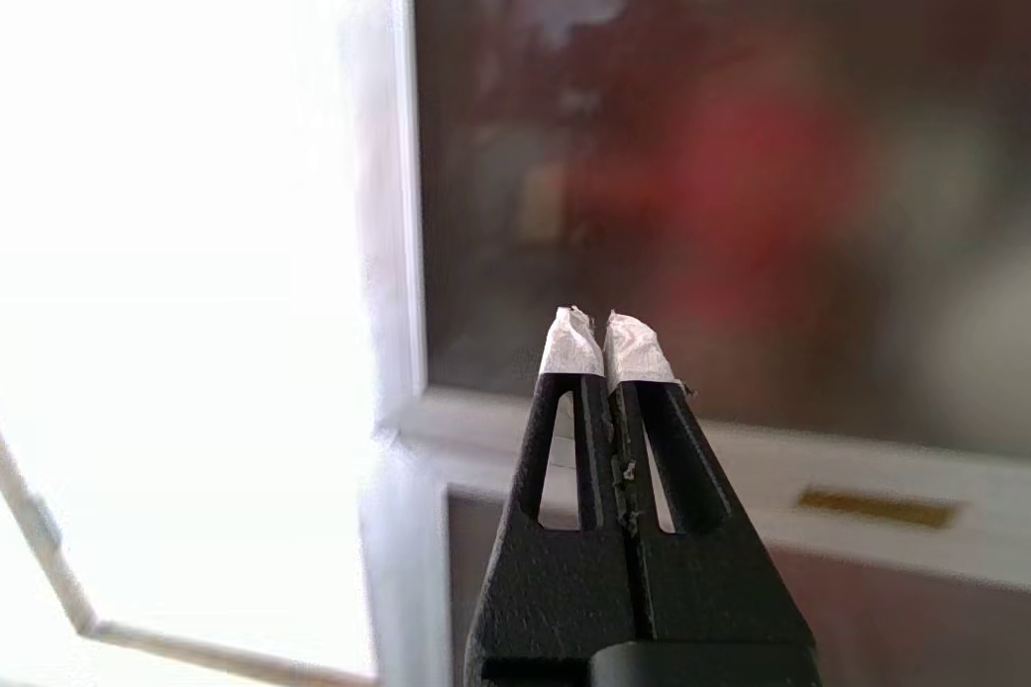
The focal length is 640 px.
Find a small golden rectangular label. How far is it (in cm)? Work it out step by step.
Position in the image: (924, 513)
Edge pixels: (798, 499), (954, 517)
Size in the image = √((954 − 798)² + (517 − 499)²) = 157 px
True size ≈ 8.6 cm
Depth = focal length × true size ÷ size in the image = 640 × 8.6 ÷ 157 = 35.1 cm
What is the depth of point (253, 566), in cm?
89.1
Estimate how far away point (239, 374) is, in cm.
70.9
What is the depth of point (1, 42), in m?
0.561
